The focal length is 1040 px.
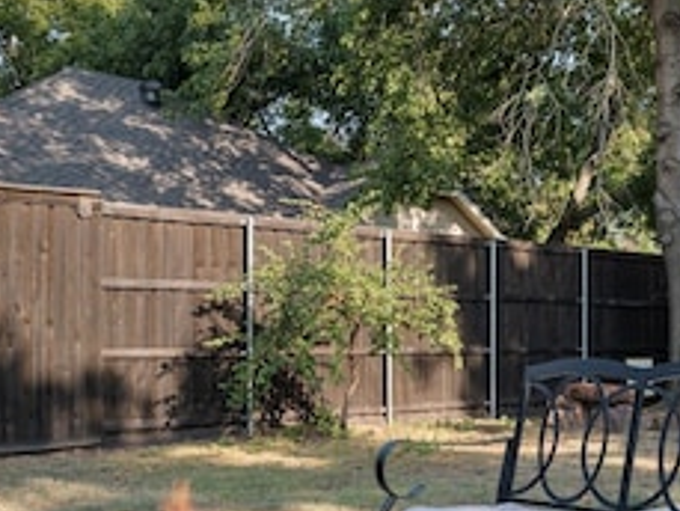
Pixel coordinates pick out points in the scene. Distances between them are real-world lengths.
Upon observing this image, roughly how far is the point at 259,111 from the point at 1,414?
48.0 feet

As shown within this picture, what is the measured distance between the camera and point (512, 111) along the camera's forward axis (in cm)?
1315

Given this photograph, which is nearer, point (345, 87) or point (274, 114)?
point (345, 87)

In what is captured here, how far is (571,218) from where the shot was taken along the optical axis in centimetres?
1786

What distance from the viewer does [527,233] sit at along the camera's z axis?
21.0m

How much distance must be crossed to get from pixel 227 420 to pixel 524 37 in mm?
6710

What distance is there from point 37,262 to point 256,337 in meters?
2.01

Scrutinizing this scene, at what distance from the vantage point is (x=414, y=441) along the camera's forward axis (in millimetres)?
9467

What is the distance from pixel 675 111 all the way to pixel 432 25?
3448 mm

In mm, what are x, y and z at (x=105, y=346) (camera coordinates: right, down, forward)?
(-1983, 810, 9419)

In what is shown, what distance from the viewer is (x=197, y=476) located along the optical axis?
7626 mm

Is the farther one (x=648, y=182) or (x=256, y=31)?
(x=648, y=182)

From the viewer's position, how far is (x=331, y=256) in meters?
10.1

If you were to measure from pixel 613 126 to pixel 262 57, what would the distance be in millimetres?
4783

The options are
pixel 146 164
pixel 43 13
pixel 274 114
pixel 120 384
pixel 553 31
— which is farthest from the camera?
pixel 43 13

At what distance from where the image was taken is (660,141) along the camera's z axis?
1206 cm

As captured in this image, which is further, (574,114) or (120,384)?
(574,114)

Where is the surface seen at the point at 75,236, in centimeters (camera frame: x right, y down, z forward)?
(-218, -13, 939)

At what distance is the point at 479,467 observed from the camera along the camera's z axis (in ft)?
25.5

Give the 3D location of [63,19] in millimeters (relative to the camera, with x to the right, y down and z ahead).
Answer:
(-6928, -5956, 29491)

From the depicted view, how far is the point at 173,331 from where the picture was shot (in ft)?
32.2

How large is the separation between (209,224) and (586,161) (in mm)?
6131

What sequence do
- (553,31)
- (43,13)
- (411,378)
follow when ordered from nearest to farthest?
(411,378) < (553,31) < (43,13)
